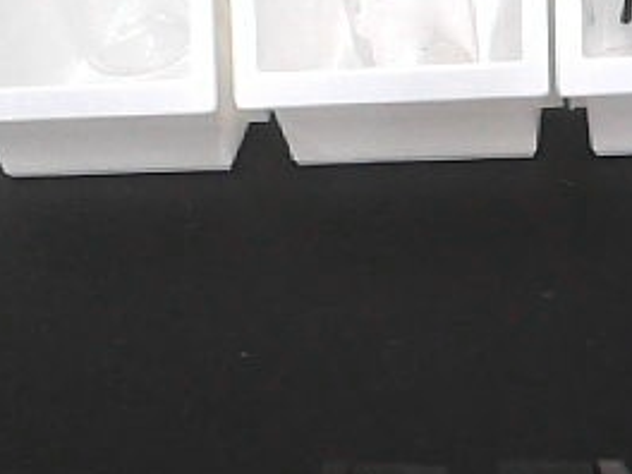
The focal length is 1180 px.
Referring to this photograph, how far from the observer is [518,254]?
53.6 cm

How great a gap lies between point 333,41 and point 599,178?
162mm

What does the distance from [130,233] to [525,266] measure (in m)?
0.204

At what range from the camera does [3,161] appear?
26.02 inches

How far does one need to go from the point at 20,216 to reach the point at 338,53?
0.610 ft

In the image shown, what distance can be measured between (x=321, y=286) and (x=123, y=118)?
0.135 meters

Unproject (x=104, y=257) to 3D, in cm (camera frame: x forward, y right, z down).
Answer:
(60.0, -10.3, 1.0)

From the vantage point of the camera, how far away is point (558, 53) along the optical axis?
0.533 m

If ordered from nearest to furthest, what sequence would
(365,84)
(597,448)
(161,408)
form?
(597,448) < (161,408) < (365,84)

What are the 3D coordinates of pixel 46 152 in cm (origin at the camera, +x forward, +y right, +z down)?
(64.9, -14.0, -4.5)

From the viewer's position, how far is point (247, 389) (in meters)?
0.509

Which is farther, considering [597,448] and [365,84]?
[365,84]

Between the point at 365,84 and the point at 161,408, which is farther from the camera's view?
the point at 365,84

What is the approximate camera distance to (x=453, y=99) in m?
0.547

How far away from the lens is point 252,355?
0.524 metres

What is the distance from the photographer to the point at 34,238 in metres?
0.624

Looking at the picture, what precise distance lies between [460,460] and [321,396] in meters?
0.071

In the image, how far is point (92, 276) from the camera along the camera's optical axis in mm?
590

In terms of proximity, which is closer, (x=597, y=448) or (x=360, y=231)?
(x=597, y=448)

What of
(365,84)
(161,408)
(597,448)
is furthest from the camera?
(365,84)

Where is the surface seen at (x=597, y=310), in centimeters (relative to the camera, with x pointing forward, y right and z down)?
(49.8, 12.0, 3.2)

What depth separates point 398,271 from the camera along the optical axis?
545 millimetres

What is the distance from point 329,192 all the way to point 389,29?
0.092m
